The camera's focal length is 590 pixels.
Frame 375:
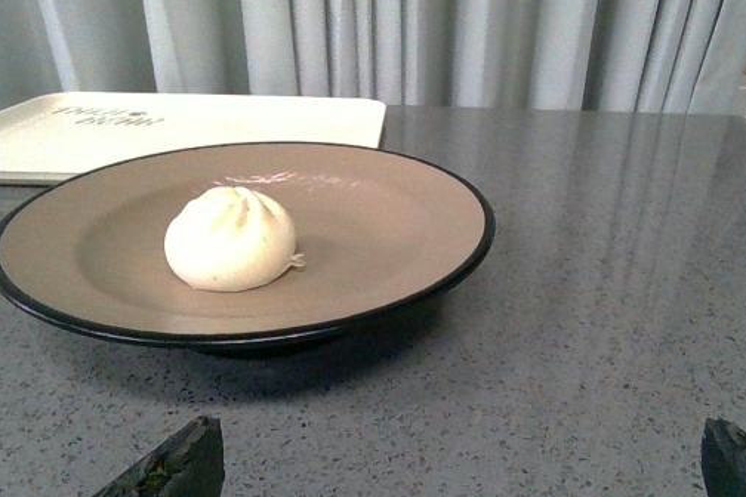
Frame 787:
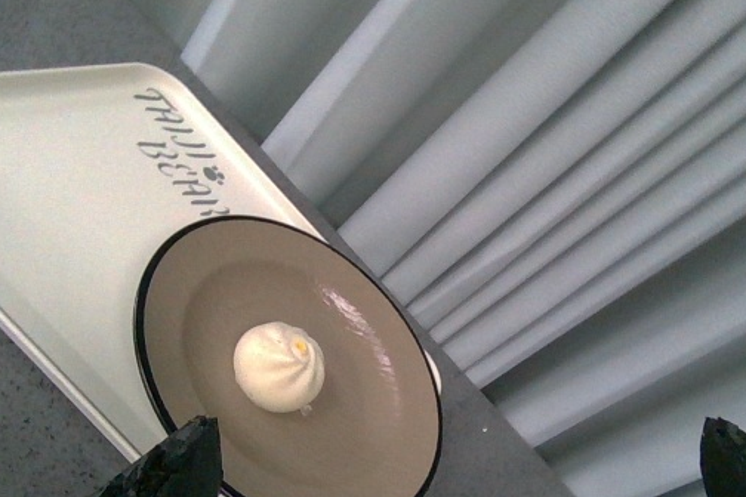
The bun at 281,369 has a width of 5.1 cm.
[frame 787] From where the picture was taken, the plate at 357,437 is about 37.2 cm away.
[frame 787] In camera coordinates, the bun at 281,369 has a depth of 32.7 cm.
